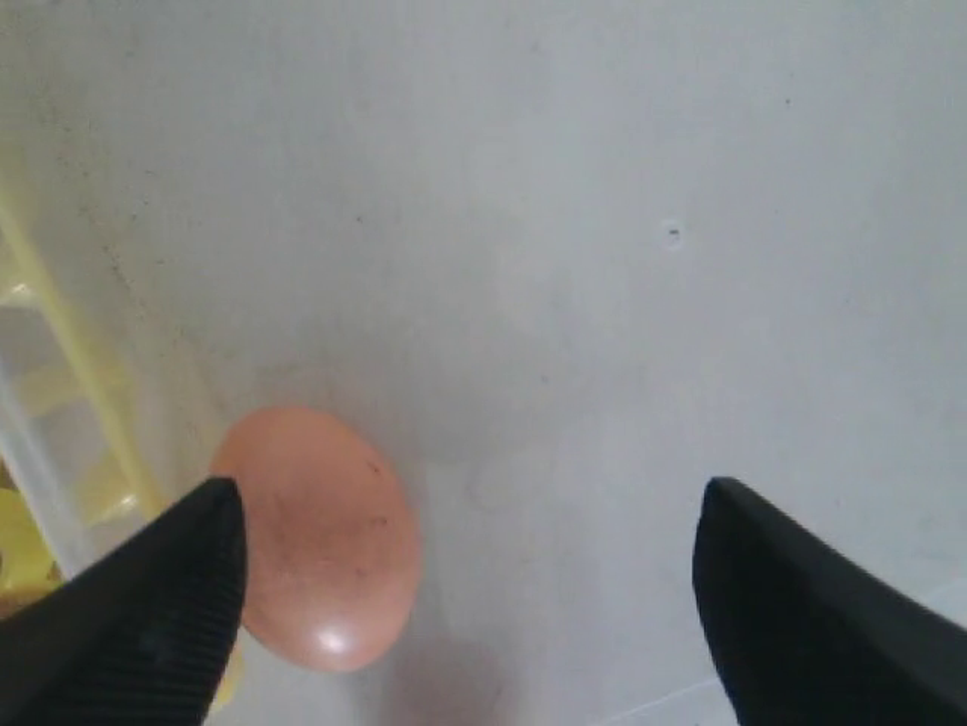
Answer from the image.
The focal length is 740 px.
**is it lined up with the egg at pixel (x=327, y=545) within 1.3 centimeters or not**
no

**Along the direction of approach, how far does the egg at pixel (x=327, y=545) lie ahead of the tips?**
1.5 centimeters

